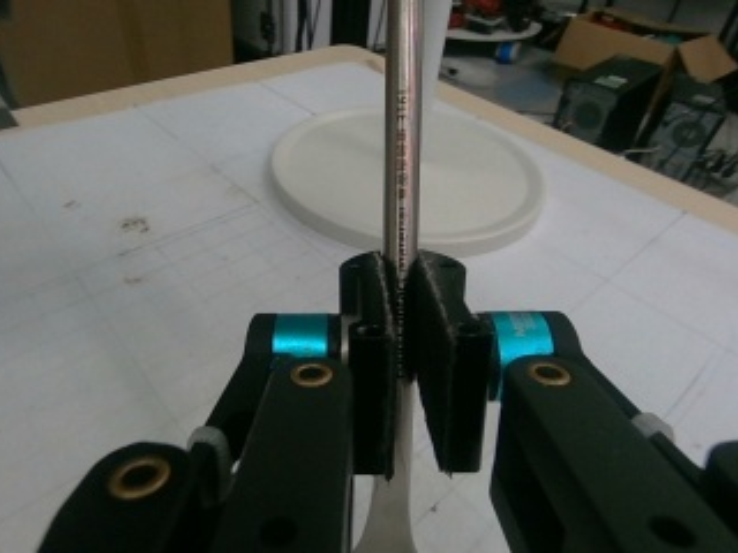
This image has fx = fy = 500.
Input: Does the camera see the metal shaft at <402, 127> at a greater distance than the point at <245, 40>?
A) No
B) Yes
Output: A
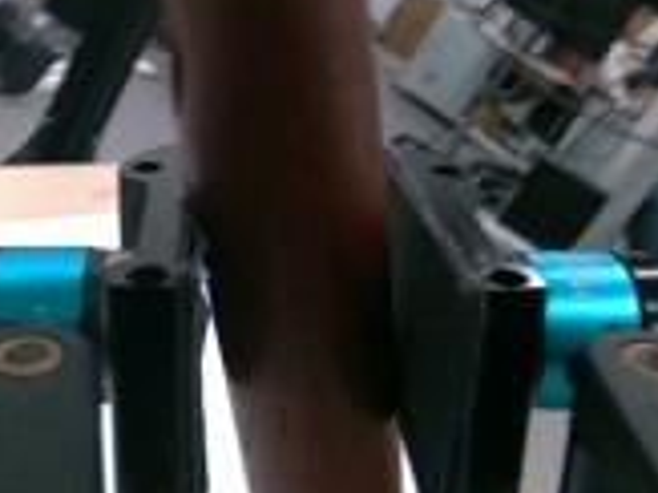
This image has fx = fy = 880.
Input: Does the camera see the point at <587, 236> at a greater distance than the wooden handle at <260, 2>?
A) No
B) Yes
Output: B
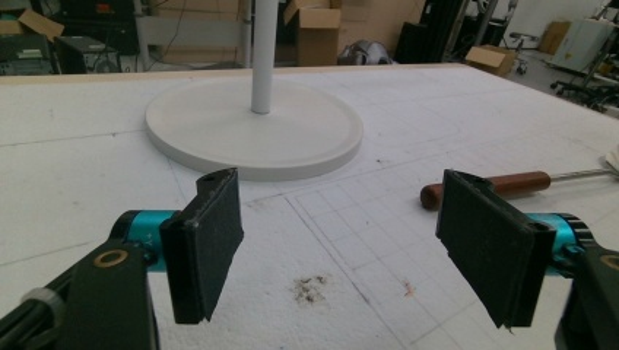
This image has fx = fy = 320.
Input: Does the camera see the point at <374, 184> at a greater distance than the point at <291, 126>?
A) No
B) Yes
Output: A
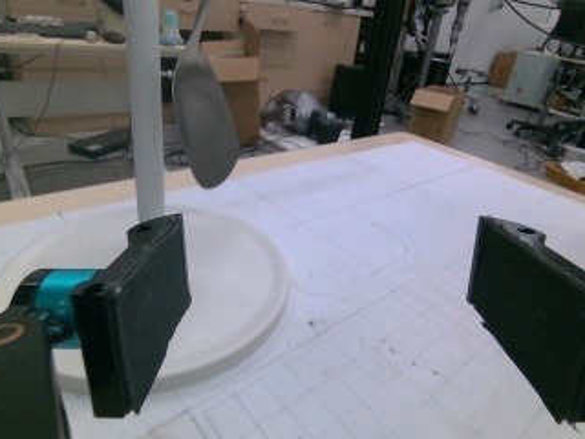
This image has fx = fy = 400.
Input: Does the camera see the pole at <145, 110> at a greater distance than the point at <24, 134>?
A) Yes
B) No
Output: B
